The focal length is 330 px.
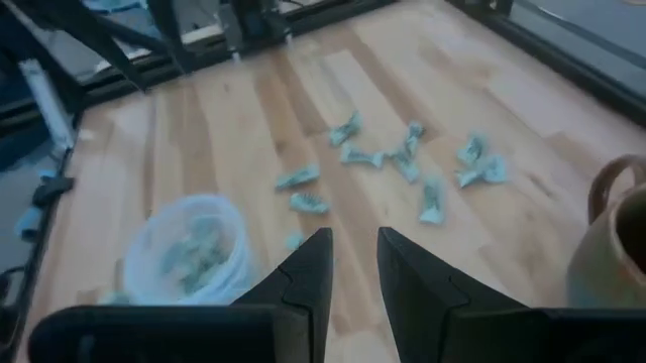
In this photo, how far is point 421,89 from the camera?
0.482m

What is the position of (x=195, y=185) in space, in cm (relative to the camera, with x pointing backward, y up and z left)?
(-44.1, -0.2, 17.2)

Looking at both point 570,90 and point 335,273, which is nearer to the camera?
point 335,273

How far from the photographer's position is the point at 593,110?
0.399 meters

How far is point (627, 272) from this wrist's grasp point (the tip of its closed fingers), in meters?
0.181

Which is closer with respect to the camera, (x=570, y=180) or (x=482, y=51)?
(x=570, y=180)

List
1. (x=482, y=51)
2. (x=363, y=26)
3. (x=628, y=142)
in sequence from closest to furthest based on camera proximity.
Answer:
(x=628, y=142), (x=482, y=51), (x=363, y=26)

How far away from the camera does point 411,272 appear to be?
0.244ft

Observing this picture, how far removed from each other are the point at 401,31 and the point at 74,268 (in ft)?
2.025

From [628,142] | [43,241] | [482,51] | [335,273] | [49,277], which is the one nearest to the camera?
[335,273]

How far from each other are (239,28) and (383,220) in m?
0.482

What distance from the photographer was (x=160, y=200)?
0.435 m

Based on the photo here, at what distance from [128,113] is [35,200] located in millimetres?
201

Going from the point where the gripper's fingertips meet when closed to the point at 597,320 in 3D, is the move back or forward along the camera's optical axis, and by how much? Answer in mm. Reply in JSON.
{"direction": "back", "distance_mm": 74}

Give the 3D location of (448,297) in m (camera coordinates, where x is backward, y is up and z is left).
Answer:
(-0.062, -0.022, -0.024)

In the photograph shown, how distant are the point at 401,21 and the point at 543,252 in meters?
0.487

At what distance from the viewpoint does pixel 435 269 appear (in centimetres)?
7.5

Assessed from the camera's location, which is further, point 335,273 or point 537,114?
point 537,114

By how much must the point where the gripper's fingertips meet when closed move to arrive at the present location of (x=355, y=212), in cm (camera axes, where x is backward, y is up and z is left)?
(-26.0, -1.3, -2.7)

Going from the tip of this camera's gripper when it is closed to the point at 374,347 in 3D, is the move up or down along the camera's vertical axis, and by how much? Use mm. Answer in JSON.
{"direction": "down", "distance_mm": 122}

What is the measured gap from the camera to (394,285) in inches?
3.43

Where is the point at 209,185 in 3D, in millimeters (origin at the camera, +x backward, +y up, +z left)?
(-437, -2, 151)

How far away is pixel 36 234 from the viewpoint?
43.8 centimetres

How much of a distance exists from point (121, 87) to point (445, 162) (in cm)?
60.4

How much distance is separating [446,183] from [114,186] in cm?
45.3

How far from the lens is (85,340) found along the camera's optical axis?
0.036m

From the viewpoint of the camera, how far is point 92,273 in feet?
1.253
